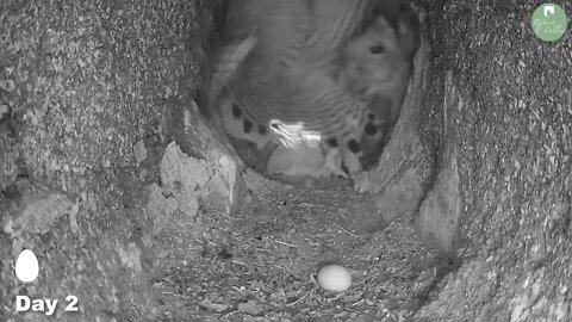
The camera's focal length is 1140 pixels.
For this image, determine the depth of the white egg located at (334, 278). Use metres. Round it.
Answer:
1.30 metres
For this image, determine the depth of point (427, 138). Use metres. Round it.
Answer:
1.38 metres
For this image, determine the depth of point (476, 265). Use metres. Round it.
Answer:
1.21 metres
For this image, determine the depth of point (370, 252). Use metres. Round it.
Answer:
1.34 metres
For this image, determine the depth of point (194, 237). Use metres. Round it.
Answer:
1.33 metres
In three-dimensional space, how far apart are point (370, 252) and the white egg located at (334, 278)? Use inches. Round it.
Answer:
3 inches
